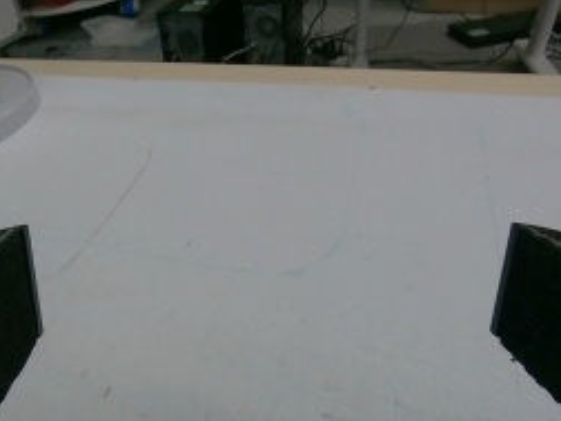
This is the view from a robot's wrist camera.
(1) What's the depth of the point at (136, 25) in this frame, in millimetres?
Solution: 2529 mm
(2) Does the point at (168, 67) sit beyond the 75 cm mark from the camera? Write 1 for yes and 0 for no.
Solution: 0
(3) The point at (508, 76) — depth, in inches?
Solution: 16.8 in
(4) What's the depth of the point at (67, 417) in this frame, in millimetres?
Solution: 174 mm
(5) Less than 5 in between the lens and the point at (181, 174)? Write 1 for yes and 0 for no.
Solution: 0
